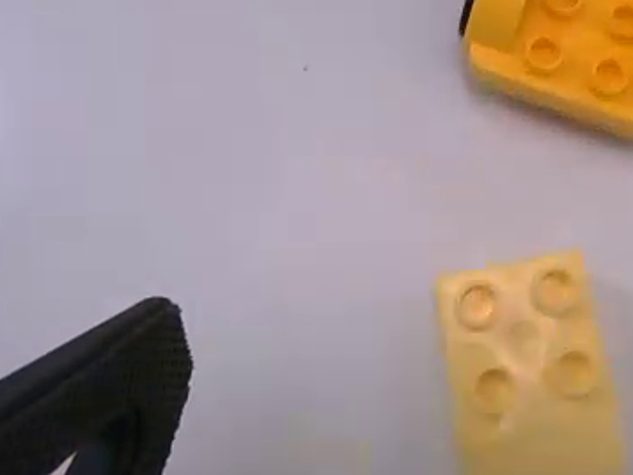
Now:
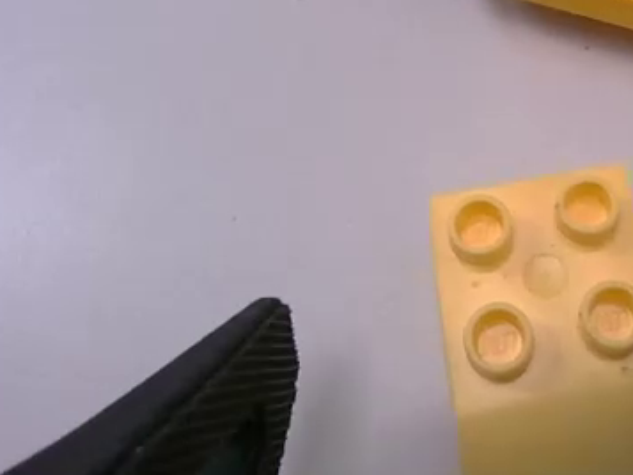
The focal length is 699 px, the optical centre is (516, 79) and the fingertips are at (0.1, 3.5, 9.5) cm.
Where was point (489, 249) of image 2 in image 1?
[485, 321]
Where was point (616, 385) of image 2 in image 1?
[575, 422]
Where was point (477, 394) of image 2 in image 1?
[477, 429]
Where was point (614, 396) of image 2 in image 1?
[573, 430]
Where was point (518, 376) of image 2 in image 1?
[506, 416]
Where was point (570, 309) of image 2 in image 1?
[542, 366]
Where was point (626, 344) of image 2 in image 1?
[582, 392]
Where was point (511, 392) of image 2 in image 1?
[501, 427]
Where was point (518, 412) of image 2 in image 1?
[507, 442]
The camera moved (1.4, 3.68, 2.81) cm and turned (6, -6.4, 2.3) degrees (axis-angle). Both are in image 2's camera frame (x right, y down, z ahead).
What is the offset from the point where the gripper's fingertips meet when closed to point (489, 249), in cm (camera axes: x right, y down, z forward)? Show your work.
Match in image 1: (485, 321)
Lens distortion: small
Without the rotation = (485, 321) rotated by (-6, 6.4, -2.3) degrees = (575, 407)
Shift in y = 407 − 249 = 158 px
Pixels from centre = 407 − 79 = 328 px
Depth = (focal length × move down − pixels from centre × move ahead) ÷ shift = (699 × 3.68 − 328 × 2.81) ÷ 158 = (2572.32 − 921.68) ÷ 158 = 1650.64 ÷ 158 = 10.4 cm
Right of the camera = (x − centre x) × depth ÷ focal length = (489 − 516) × 10.4 ÷ 699 = -0.4 cm
Down from the camera = (y − centre y) × depth ÷ focal length = (249 − 79) × 10.4 ÷ 699 = 2.5 cm
From the fingertips = (right, down, depth) − fingertips = (-0.4, 2.5, 10.4) − (0.1, 3.5, 9.5) = (-0.5, -1.0, 0.9) cm
Between the fingers? maybe
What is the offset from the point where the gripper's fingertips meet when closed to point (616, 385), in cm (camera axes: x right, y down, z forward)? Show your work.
Match in image 1: (575, 422)
Lens distortion: small
Without the rotation = (575, 422) rotated by (-6, 6.4, -2.3) degrees = (677, 521)
Shift in y = 521 − 385 = 136 px
Pixels from centre = 521 − 79 = 442 px
Depth = (focal length × move down − pixels from centre × move ahead) ÷ shift = (699 × 3.68 − 442 × 2.81) ÷ 136 = (2572.32 − 1242.02) ÷ 136 = 1330.3 ÷ 136 = 9.8 cm
Right of the camera = (x − centre x) × depth ÷ focal length = (616 − 516) × 9.8 ÷ 699 = 1.4 cm
Down from the camera = (y − centre y) × depth ÷ focal length = (385 − 79) × 9.8 ÷ 699 = 4.3 cm
From the fingertips = (right, down, depth) − fingertips = (1.4, 4.3, 9.8) − (0.1, 3.5, 9.5) = (1.3, 0.8, 0.3) cm
Between the fingers? yes
